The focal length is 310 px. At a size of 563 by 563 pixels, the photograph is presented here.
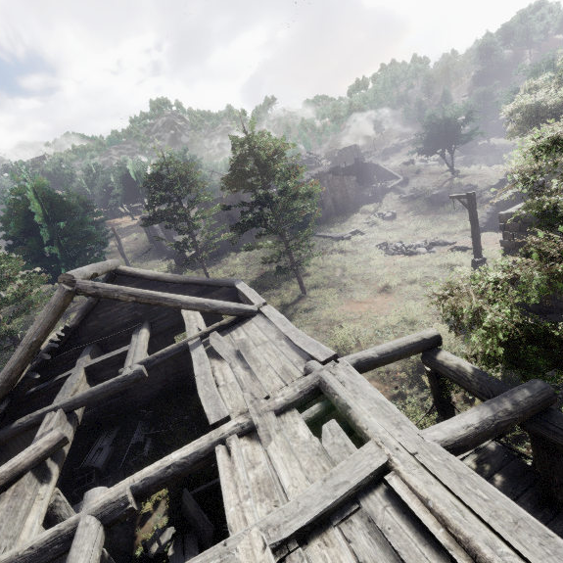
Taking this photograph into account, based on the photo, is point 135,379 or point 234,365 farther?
point 135,379

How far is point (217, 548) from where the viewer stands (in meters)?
3.74

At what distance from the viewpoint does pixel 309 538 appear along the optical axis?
3671 mm

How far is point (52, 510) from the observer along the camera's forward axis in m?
6.59

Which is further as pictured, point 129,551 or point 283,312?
point 283,312

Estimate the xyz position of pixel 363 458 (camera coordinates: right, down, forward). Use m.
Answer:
(1.12, 2.41, 4.19)

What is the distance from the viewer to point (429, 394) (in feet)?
36.3

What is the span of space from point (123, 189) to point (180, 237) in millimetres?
27308

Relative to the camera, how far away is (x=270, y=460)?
16.0 ft

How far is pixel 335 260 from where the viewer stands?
85.2 ft

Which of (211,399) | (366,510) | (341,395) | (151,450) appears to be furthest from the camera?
(151,450)

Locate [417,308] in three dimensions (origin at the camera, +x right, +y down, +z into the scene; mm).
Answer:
(6388, 1303, 14626)

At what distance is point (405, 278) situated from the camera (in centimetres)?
1953

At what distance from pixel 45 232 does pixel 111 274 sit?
1416 centimetres

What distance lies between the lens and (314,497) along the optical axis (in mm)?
3942

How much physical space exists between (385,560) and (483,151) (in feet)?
284

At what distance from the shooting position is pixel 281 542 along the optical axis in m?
3.61

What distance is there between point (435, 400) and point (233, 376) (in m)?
4.89

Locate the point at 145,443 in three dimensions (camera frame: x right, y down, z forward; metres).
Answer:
(-5.48, 6.52, 12.50)

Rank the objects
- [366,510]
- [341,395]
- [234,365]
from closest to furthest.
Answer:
[366,510] → [341,395] → [234,365]

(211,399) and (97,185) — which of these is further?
(97,185)

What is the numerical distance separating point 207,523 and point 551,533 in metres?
8.14

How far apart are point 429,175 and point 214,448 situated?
5375 cm
